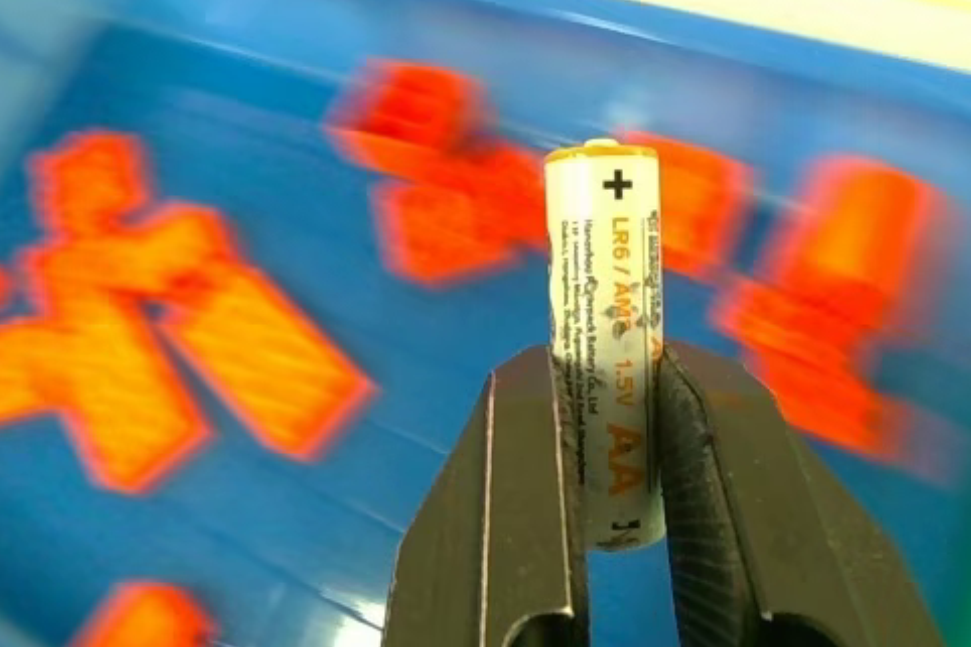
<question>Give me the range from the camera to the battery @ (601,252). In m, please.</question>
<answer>Approx. 0.088 m</answer>
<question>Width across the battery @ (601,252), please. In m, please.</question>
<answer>Approx. 0.012 m</answer>
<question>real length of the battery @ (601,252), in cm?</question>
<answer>Approx. 4.6 cm</answer>
